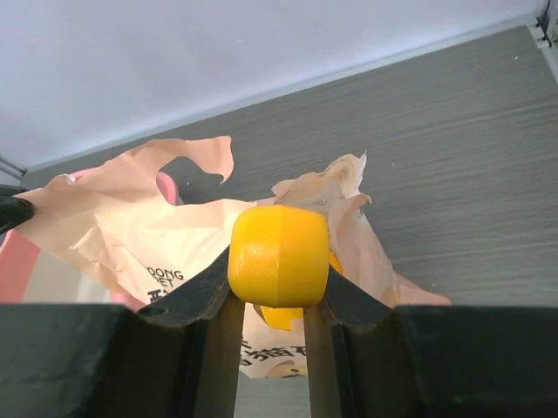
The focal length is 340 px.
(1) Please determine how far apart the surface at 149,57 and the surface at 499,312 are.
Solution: about 26.6 in
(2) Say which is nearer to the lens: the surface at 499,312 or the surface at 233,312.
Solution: the surface at 499,312
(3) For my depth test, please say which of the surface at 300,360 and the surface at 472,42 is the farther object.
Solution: the surface at 472,42
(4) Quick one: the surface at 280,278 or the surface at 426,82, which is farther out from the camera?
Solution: the surface at 426,82
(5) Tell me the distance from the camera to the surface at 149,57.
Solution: about 23.5 in
